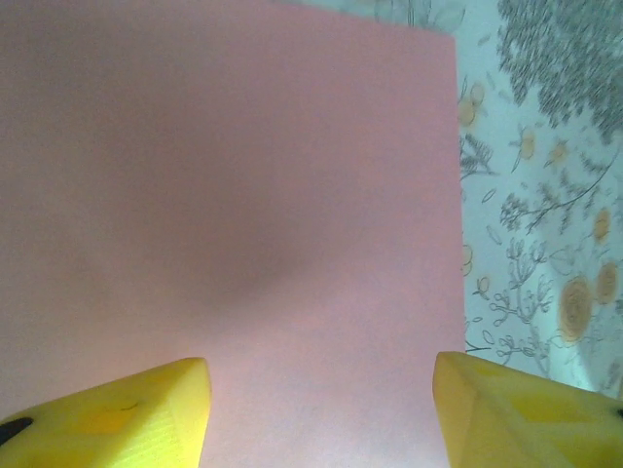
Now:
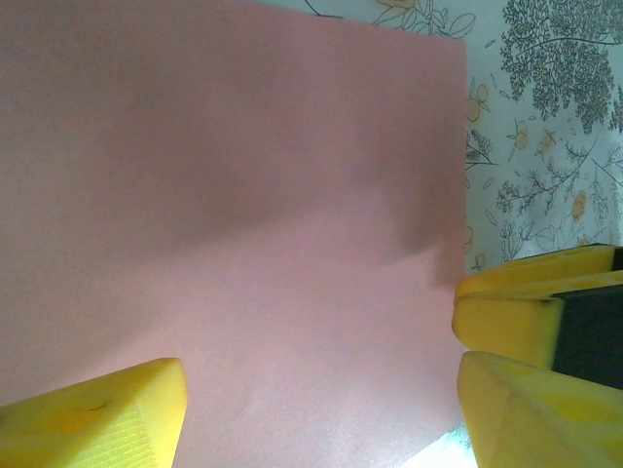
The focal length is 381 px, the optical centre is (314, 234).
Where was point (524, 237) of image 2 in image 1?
[536, 258]
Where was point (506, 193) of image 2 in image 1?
[512, 208]
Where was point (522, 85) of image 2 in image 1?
[525, 87]
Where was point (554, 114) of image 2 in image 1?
[565, 121]
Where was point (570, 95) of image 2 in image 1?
[584, 100]
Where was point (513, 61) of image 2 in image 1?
[513, 61]
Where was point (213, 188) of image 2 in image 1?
[134, 192]
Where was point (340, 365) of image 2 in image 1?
[305, 409]
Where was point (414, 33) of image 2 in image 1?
[390, 24]
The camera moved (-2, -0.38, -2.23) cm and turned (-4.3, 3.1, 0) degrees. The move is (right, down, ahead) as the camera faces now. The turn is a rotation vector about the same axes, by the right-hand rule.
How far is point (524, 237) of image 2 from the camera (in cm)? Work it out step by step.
In image 1: (536, 258)
Lens distortion: small
With the camera's turn undone = (536, 258) rotated by (4.3, -3.1, 0) degrees = (509, 229)
Parallax in x = 509 − 524 = -15 px
Pixels from centre = 509 − 314 = 195 px
Depth = (focal length × move right − pixels from centre × move ahead) ÷ parallax = (381 × (-2) − 195 × (-2.23)) ÷ (-15) = (-762 − (-434.85)) ÷ (-15) = -327.15 ÷ (-15) = 21.8 cm
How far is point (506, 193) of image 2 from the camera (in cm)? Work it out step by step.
In image 1: (512, 208)
Lens distortion: small
With the camera's turn undone = (512, 208) rotated by (4.3, -3.1, 0) degrees = (488, 180)
Parallax in x = 488 − 506 = -18 px
Pixels from centre = 488 − 314 = 174 px
Depth = (focal length × move right − pixels from centre × move ahead) ÷ parallax = (381 × (-2) − 174 × (-2.23)) ÷ (-18) = (-762 − (-388.02)) ÷ (-18) = -373.98 ÷ (-18) = 20.8 cm
